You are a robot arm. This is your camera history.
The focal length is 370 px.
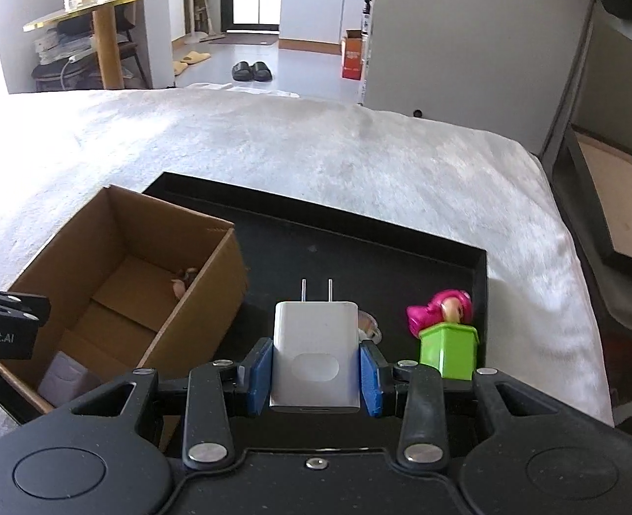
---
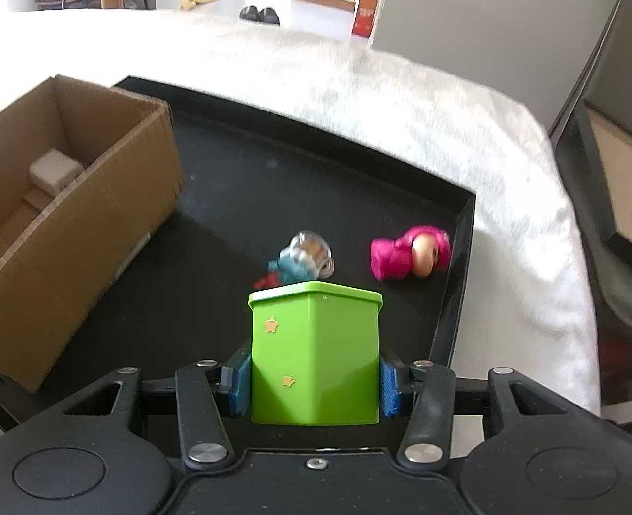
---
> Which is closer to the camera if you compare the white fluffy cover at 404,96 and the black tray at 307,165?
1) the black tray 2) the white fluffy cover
1) the black tray
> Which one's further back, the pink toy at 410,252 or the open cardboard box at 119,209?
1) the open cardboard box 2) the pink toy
2) the pink toy
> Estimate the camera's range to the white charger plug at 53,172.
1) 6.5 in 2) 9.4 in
2) 9.4 in
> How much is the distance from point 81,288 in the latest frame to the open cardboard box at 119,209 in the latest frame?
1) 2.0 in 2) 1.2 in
1) 2.0 in
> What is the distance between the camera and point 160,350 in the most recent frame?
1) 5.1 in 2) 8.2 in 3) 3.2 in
2) 8.2 in
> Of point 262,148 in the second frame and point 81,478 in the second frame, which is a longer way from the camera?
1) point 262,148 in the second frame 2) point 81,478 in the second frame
1) point 262,148 in the second frame
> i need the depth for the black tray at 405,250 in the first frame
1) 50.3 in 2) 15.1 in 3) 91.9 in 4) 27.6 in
2) 15.1 in
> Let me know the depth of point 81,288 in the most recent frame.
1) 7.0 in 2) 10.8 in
1) 7.0 in
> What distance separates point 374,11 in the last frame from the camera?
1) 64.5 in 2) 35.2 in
1) 64.5 in
